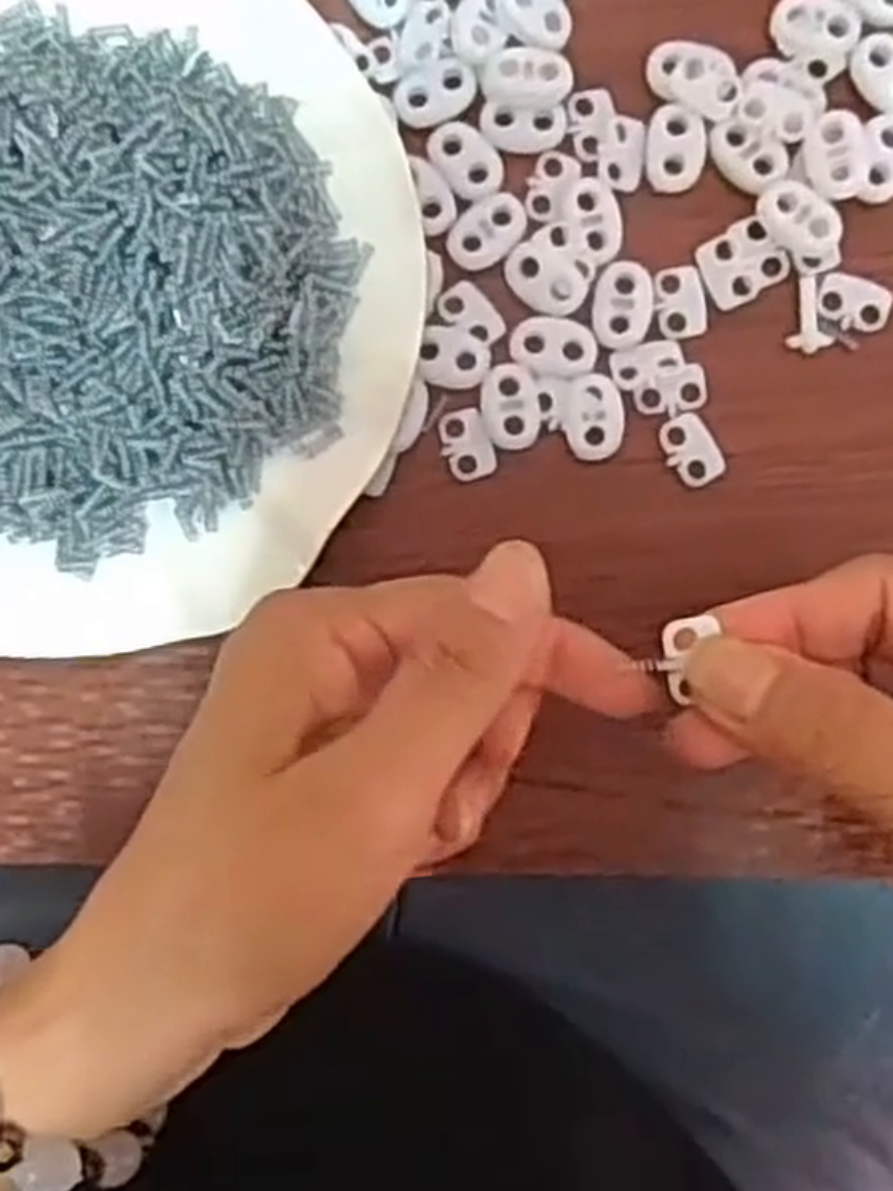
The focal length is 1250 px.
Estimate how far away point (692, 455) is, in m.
0.326
